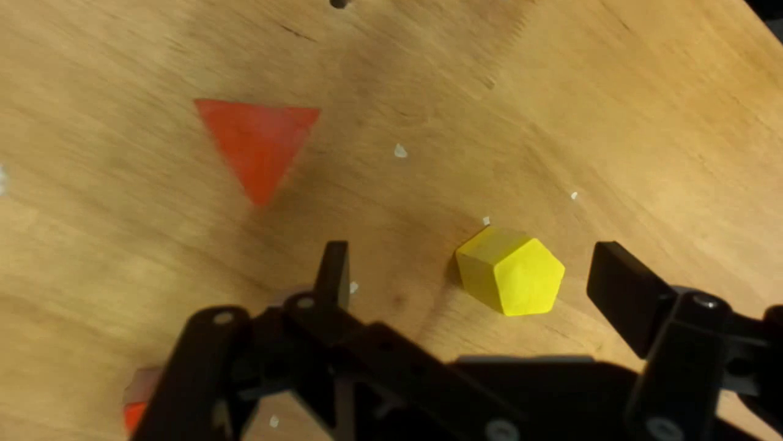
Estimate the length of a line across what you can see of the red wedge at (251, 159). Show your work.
Real size ≈ 4.3 cm
Endpoints: (248, 197), (257, 105)
Size in the image = √((257 − 248)² + (197 − 105)²) = 92 px
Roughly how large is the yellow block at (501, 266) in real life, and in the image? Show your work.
Real size ≈ 5.4 cm
Endpoints: (460, 246), (557, 295)
Size in the image = √((557 − 460)² + (295 − 246)²) = 109 px
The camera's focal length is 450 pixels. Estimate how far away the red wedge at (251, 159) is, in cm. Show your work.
Distance = focal length × real size / size in the image = 450 × 4.3 / 92 = 21.0 cm
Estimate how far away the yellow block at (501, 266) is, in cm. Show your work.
Distance = focal length × real size / size in the image = 450 × 5.4 / 109 = 22.3 cm
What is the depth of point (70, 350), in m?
0.197
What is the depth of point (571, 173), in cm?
26.3
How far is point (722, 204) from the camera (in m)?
0.302
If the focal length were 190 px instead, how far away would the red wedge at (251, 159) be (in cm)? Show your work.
Distance = focal length × real size / size in the image = 190 × 4.3 / 92 = 8.9 cm
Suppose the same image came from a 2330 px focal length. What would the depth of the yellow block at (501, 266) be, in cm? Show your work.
Distance = focal length × real size / size in the image = 2330 × 5.4 / 109 = 115.4 cm
